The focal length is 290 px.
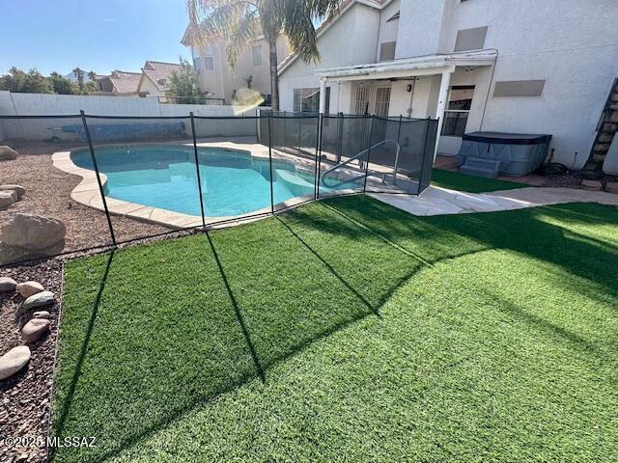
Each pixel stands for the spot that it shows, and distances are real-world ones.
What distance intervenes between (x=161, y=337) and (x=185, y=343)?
0.25m

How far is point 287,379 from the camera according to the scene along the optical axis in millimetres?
2146

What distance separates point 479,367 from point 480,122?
35.2 ft

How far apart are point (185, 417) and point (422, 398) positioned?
5.31ft

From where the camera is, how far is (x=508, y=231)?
16.2ft

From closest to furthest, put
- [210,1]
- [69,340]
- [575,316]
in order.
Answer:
1. [69,340]
2. [575,316]
3. [210,1]

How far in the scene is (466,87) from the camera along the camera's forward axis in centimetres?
1059

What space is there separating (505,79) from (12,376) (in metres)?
13.0

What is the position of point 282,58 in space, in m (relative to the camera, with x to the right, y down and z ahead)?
(-2.09, -13.62, 22.42)

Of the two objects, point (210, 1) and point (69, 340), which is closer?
point (69, 340)

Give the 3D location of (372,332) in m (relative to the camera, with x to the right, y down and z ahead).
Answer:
(0.58, 0.92, 2.60)

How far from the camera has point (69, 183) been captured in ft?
22.7

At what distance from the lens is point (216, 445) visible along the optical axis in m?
1.73

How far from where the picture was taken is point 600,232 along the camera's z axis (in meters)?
5.00

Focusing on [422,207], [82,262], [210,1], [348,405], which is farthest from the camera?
[210,1]

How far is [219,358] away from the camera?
2.29 metres

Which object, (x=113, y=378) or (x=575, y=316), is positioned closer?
(x=113, y=378)

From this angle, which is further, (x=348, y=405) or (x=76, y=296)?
(x=76, y=296)

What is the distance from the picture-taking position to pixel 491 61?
942cm

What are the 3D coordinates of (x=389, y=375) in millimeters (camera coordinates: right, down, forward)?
(620, 1111, 2195)

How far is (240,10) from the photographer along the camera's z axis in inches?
457

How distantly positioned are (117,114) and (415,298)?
1797cm

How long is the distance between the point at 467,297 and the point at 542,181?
7725 mm
